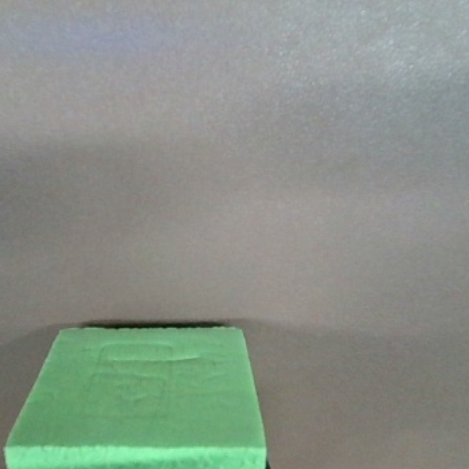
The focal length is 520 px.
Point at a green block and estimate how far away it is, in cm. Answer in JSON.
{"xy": [137, 450], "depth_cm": 11.4}
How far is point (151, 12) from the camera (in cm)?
14.9
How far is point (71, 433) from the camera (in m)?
0.119
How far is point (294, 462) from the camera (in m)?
0.199
